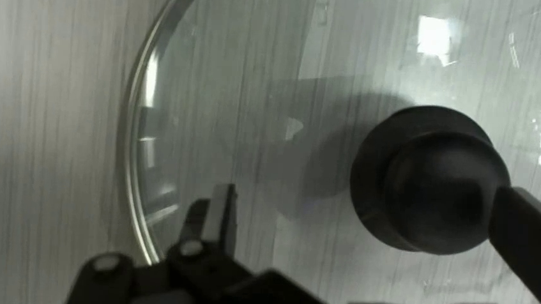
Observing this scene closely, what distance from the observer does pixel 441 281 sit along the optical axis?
0.240m

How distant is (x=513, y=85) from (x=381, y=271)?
110 mm

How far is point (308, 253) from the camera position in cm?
23.4

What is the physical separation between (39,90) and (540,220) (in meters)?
0.205

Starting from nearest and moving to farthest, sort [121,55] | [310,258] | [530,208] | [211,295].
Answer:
[211,295], [530,208], [121,55], [310,258]

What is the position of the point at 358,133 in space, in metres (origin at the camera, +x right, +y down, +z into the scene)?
(0.042, -0.009, 0.224)

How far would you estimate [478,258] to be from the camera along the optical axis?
23.8 centimetres

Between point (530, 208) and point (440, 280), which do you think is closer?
point (530, 208)

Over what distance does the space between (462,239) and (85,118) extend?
168 millimetres

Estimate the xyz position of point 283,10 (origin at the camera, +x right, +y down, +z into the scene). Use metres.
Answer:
(0.006, -0.064, 0.212)

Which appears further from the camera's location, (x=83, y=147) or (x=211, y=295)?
(x=83, y=147)

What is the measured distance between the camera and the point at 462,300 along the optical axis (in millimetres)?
242

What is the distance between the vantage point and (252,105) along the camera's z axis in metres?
0.219

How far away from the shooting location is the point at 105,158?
221 mm

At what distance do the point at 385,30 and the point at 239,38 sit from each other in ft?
0.221

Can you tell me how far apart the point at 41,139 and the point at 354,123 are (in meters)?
0.146

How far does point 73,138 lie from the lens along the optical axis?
0.717ft

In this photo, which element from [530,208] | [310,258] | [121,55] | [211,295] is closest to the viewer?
[211,295]

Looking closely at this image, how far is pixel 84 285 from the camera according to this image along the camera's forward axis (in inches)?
4.05

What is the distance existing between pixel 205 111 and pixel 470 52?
12.7cm

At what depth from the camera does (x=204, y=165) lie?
0.224 meters

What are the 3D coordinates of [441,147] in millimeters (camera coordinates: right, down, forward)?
(61, -2, 168)

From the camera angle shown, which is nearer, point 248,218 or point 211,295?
point 211,295
